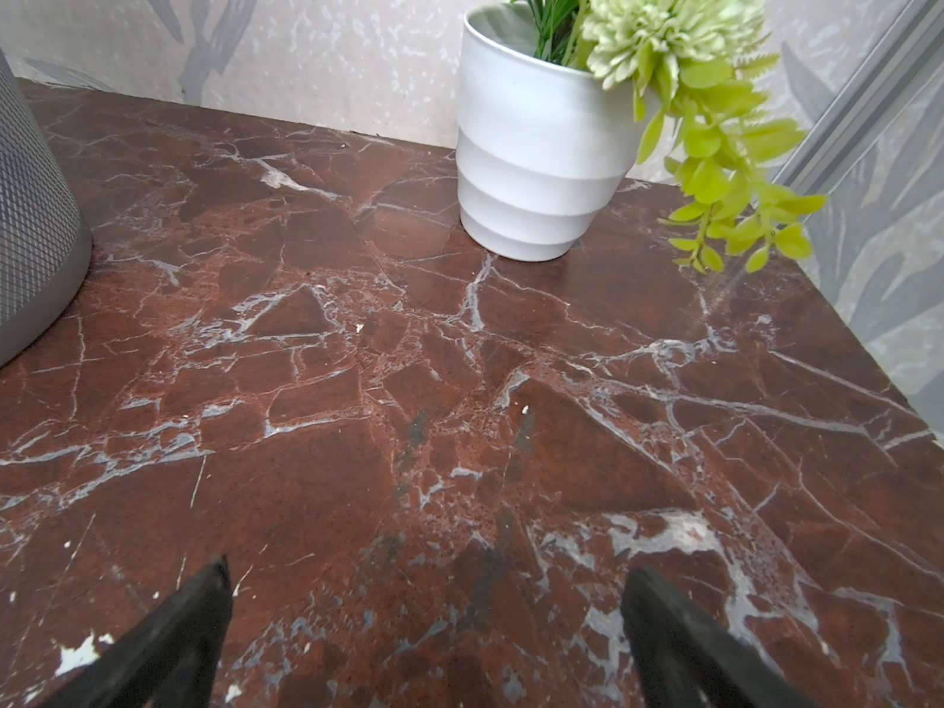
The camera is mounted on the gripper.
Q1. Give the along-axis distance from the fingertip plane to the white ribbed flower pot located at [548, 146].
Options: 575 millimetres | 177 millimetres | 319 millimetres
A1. 177 millimetres

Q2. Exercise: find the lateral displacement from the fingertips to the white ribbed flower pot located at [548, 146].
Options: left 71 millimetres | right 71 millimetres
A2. right 71 millimetres

